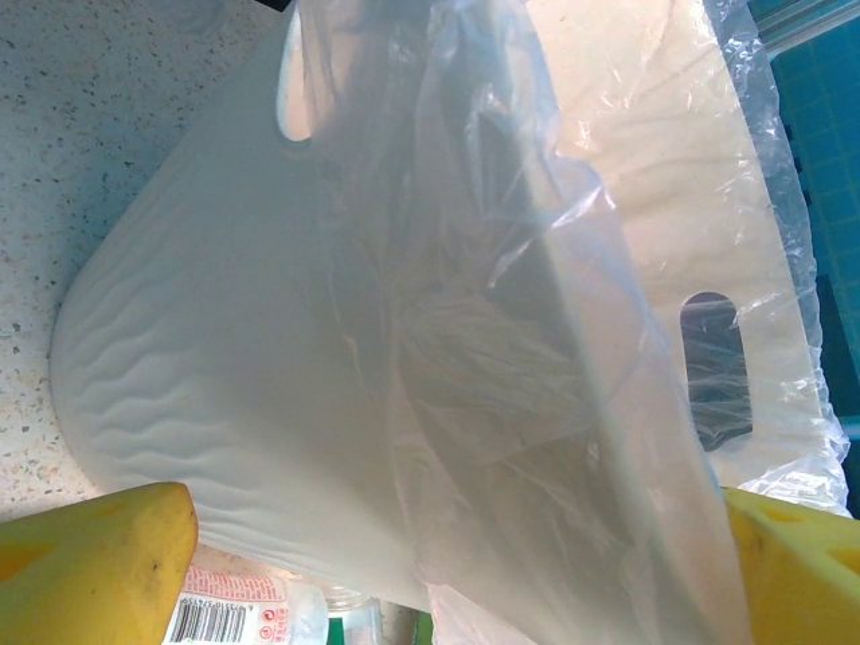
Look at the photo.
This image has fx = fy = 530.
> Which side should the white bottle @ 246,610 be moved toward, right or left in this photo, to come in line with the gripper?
right
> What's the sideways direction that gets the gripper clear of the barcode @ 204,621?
right
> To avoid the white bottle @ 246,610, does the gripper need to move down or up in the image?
up
